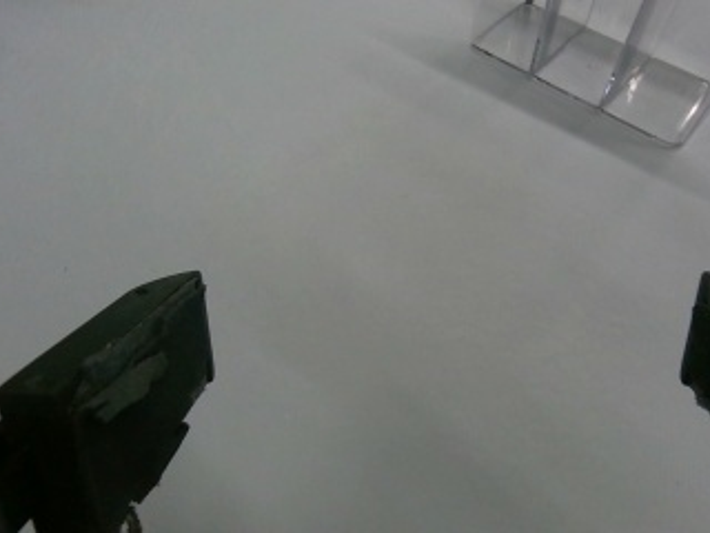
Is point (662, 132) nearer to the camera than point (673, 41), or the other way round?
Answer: point (673, 41)
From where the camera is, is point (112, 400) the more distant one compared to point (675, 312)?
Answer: no
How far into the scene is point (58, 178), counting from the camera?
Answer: 0.251 metres
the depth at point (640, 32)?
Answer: 0.198 metres
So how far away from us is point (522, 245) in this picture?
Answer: 0.203 metres
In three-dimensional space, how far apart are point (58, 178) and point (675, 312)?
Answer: 0.289 metres
